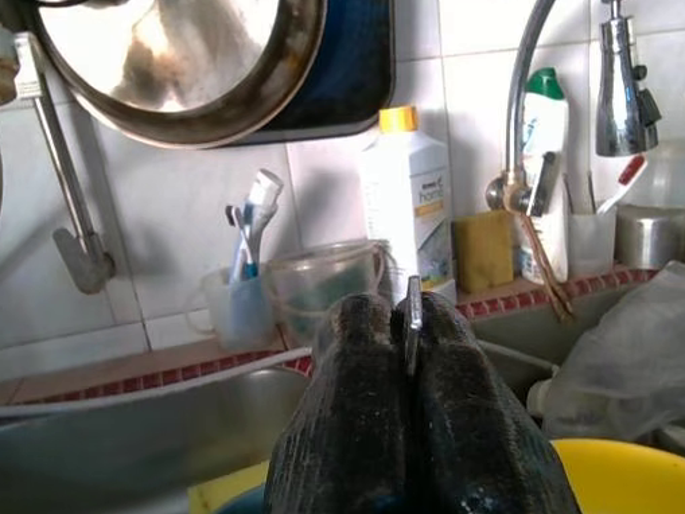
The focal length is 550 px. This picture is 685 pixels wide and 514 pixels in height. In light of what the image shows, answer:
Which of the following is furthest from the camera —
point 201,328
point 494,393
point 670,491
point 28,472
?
point 201,328

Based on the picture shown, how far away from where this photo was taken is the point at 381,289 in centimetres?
59.7

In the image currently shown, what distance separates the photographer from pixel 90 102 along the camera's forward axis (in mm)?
528

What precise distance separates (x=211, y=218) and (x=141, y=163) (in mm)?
92

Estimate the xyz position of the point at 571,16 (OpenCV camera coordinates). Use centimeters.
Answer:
(28.1, -29.5, 66.4)

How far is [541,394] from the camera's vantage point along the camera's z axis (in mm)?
606

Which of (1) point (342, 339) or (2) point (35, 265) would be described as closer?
(1) point (342, 339)

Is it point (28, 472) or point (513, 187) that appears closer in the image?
point (28, 472)

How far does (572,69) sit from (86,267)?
1.998 ft

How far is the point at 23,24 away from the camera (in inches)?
19.10

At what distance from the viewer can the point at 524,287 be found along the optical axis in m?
0.664

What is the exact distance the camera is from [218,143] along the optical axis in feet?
1.804

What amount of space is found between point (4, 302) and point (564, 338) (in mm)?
637

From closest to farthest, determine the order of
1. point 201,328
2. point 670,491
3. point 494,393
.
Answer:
point 494,393, point 670,491, point 201,328

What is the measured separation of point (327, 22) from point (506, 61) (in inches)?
9.46

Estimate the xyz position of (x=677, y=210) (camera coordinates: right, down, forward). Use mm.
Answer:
(423, -59, 670)

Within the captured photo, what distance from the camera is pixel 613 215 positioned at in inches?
26.32

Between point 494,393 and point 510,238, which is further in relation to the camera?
point 510,238

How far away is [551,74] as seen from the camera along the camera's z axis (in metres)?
0.611

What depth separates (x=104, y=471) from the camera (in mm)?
546

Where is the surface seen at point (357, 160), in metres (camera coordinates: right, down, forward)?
(0.018, -0.112, 0.635)

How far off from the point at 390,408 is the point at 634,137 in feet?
1.637

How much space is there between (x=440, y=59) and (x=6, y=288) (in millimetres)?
542
